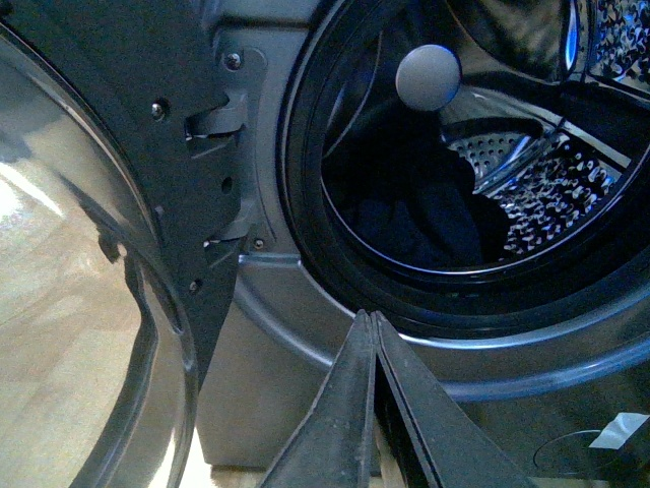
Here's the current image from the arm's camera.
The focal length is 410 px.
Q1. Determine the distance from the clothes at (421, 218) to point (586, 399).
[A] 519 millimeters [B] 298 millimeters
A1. B

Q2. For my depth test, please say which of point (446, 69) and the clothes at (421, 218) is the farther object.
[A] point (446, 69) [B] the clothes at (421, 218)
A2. A

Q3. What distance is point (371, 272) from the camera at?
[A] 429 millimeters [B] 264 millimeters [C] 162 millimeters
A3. A

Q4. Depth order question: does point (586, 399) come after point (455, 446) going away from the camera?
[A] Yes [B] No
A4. A

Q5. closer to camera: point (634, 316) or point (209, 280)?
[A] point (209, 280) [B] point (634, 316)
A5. A

